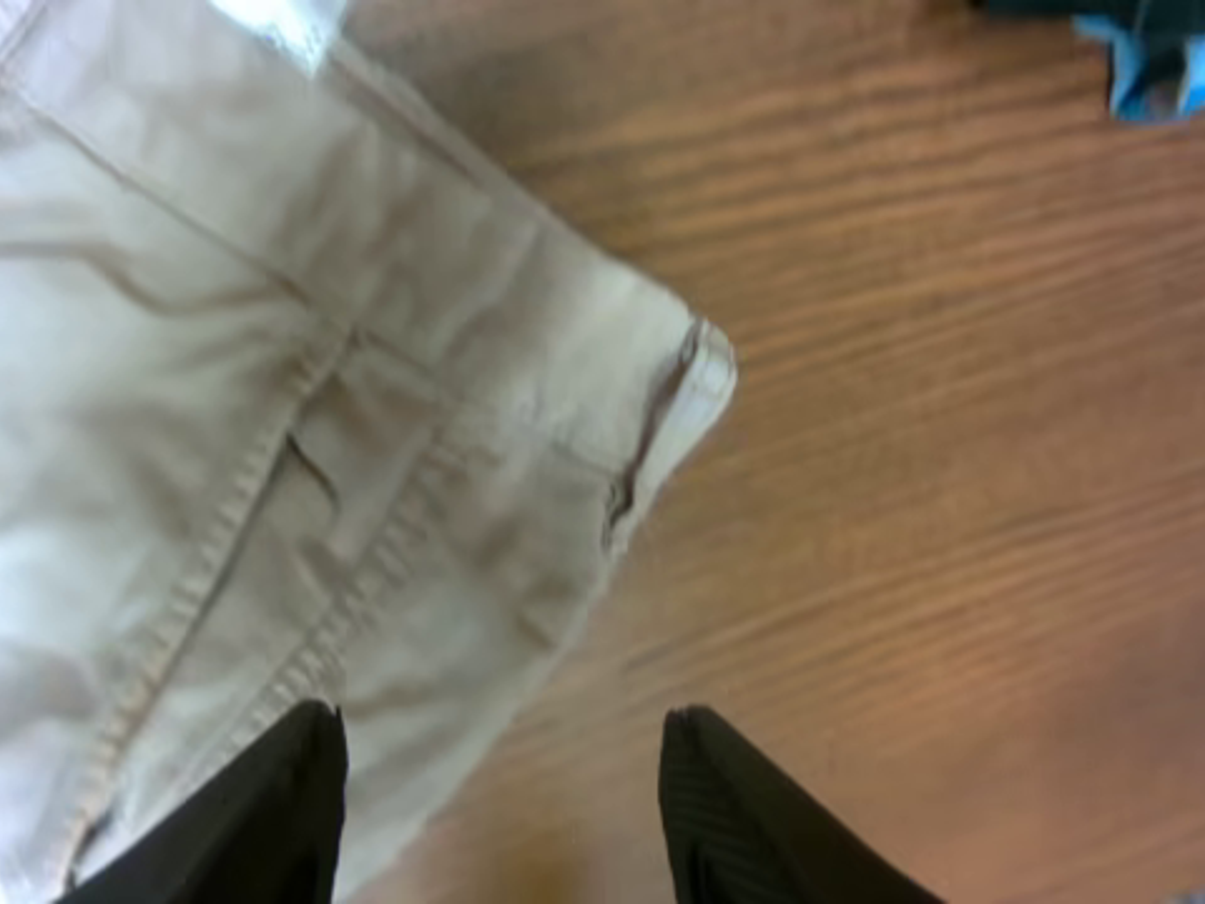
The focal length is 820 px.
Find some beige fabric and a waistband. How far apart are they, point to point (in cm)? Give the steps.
Beige fabric: at (202, 415), depth: about 21.2 cm
Waistband: at (320, 172), depth: about 19.6 cm
Offset across the image: about 6.8 cm
Depth offset = 21.2 - 19.6 = 1.6 cm
Distance = sqrt(offset across the image^2 + depth offset^2) = sqrt(6.8^2 + 1.6^2) = 7.0 cm
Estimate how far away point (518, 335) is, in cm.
22.2
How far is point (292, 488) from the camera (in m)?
0.224
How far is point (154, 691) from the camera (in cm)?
23.8
